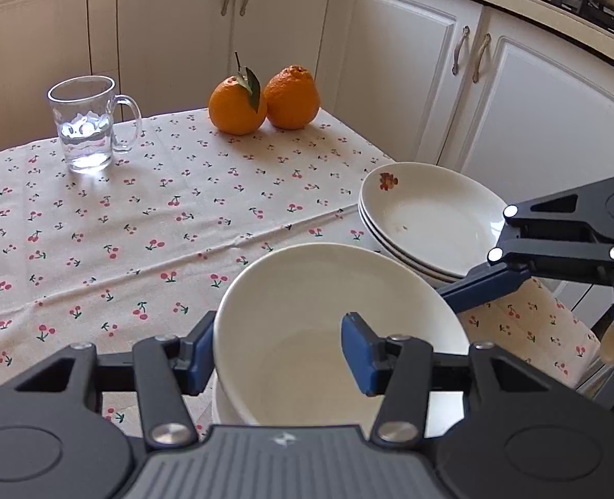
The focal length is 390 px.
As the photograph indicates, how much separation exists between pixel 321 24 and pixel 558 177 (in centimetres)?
98.8

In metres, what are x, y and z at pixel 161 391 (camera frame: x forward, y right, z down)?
(0.074, -0.030, 0.030)

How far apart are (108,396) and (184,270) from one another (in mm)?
130

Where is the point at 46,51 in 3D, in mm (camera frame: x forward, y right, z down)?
(791, -725, -548)

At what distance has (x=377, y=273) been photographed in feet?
0.608

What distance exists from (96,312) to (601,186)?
0.343 metres

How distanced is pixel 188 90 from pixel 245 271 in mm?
1199

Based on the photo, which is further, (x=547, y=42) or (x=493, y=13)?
(x=493, y=13)

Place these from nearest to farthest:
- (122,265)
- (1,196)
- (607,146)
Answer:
(122,265) < (1,196) < (607,146)

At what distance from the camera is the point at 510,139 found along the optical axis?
0.873 meters

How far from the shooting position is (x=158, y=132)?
478 millimetres

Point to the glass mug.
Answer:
(87, 129)

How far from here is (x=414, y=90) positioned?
1065 mm

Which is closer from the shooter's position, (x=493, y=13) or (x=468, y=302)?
(x=468, y=302)

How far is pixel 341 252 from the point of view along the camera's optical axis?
0.603 feet

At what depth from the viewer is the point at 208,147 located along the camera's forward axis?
0.471 m

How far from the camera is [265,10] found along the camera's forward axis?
1.107m

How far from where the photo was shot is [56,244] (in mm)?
308
